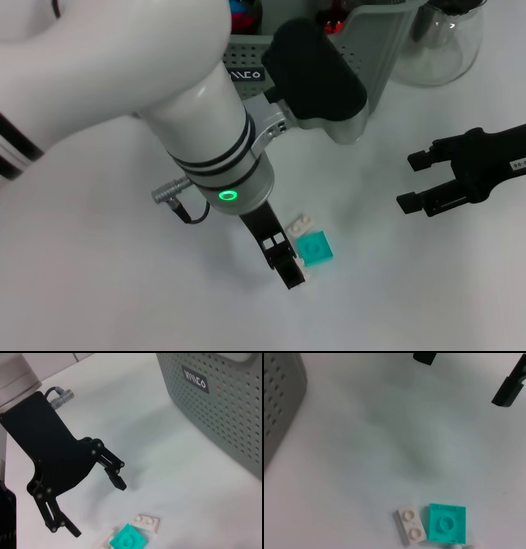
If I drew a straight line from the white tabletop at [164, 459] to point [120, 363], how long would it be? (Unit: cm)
Straight line: 37.8 centimeters.
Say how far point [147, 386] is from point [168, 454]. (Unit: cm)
~20.7 centimeters
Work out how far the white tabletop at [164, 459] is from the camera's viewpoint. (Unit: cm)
Maybe 36.8 centimeters.
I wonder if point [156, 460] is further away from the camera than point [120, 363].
no
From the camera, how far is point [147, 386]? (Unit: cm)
Around 52.1 centimeters.
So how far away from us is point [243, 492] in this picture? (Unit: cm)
Looks like 29.0 centimeters.
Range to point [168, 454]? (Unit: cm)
Roughly 37.1 centimeters.
